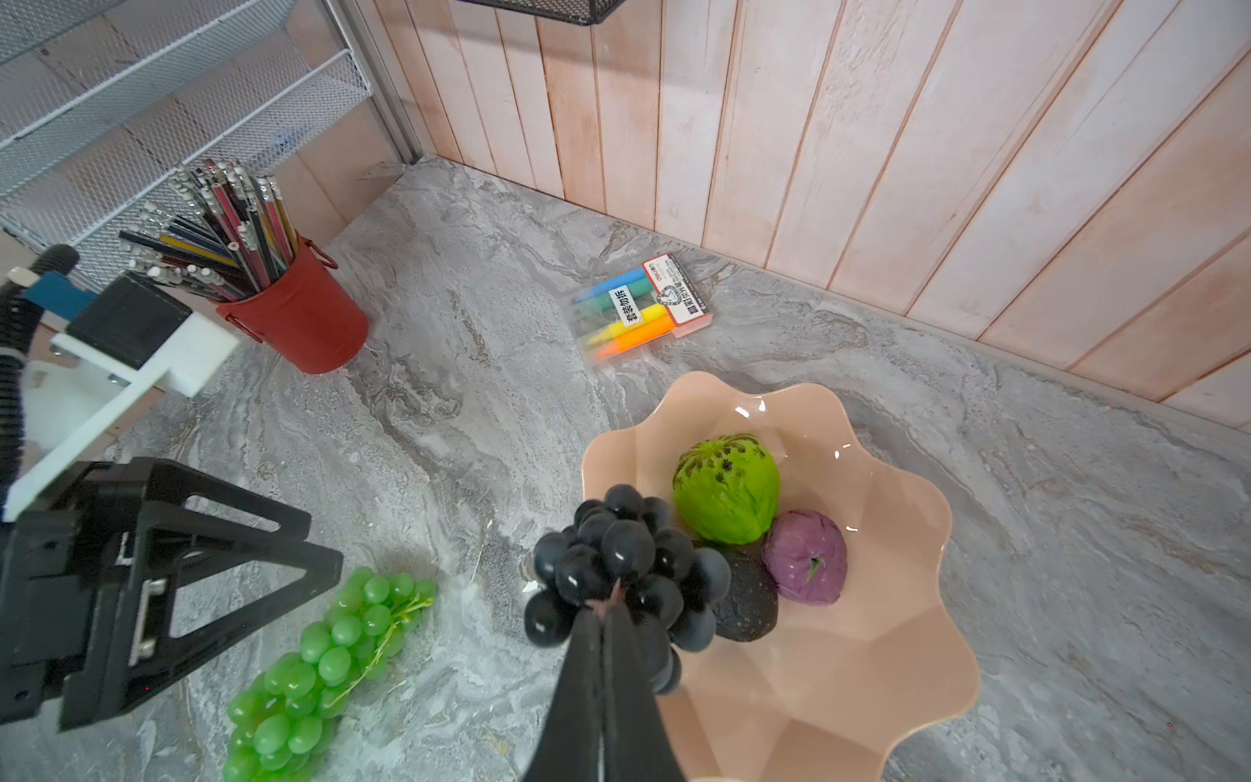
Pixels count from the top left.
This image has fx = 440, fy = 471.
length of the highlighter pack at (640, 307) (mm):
128
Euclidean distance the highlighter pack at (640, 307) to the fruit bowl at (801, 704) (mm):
325
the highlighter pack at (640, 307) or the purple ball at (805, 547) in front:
purple ball
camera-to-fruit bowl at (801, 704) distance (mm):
274
